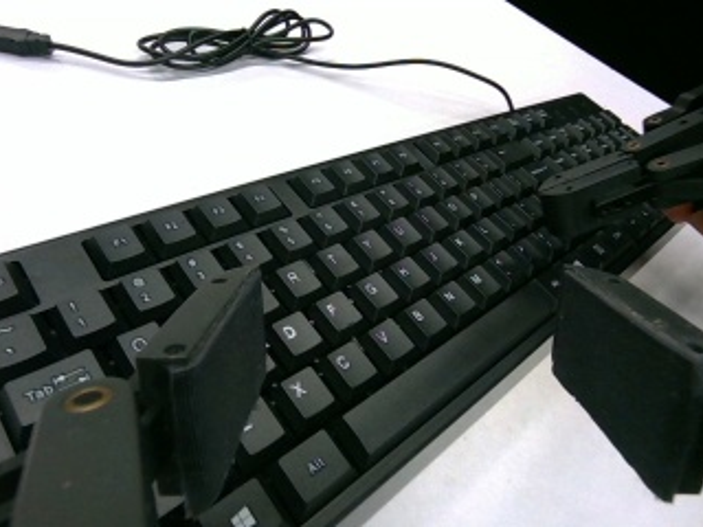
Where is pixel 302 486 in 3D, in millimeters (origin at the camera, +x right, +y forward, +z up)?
(-14, 134, -63)

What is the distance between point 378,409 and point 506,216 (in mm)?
132

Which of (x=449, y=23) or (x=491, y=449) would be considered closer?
(x=491, y=449)

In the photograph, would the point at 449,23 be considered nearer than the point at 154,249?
No

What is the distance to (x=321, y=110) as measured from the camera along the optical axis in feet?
0.982

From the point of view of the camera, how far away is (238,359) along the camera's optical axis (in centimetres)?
8.8

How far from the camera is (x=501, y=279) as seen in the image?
0.212 metres

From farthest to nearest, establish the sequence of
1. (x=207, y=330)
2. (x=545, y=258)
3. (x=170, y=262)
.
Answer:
(x=545, y=258) → (x=170, y=262) → (x=207, y=330)

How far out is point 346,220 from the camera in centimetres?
21.0

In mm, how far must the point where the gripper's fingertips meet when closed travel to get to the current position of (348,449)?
63

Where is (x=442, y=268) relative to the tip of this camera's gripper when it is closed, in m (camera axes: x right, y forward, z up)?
(0.024, 0.089, 0.005)

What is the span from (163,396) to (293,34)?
342mm

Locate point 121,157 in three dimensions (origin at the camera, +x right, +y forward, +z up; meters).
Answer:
(-0.107, 0.228, 0.050)

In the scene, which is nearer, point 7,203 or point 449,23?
point 7,203

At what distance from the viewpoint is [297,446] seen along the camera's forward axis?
0.141 meters

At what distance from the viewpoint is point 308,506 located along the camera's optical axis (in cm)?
13.2

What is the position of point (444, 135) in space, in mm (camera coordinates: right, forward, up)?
(55, 275, 75)

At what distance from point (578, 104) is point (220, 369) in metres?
0.383

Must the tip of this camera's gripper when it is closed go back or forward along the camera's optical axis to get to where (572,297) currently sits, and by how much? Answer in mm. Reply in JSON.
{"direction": "back", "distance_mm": 23}

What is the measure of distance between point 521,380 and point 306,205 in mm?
120

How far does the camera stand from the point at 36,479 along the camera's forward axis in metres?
0.053

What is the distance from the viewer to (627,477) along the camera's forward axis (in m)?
0.182

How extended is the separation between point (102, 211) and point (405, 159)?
0.468ft

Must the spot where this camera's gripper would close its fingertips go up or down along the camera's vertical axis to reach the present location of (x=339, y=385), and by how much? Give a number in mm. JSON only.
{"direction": "down", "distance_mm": 33}

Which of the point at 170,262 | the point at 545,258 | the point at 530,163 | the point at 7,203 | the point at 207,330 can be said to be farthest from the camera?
the point at 530,163

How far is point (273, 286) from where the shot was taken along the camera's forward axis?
7.04 inches

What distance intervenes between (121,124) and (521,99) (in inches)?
11.94
